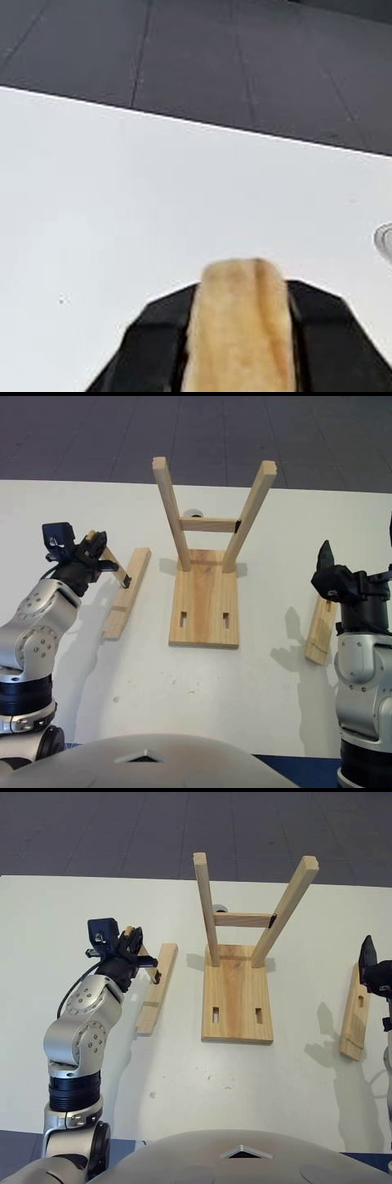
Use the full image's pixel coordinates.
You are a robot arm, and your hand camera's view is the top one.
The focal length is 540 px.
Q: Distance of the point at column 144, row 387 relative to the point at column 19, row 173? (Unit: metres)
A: 0.302 metres
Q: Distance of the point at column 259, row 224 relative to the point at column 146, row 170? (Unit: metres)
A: 0.085 metres
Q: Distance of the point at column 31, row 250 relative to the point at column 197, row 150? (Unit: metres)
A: 0.161 metres
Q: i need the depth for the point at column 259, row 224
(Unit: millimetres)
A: 347 millimetres
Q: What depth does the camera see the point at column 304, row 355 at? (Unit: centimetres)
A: 6.8 centimetres
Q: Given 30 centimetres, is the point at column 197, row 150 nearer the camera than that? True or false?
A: false
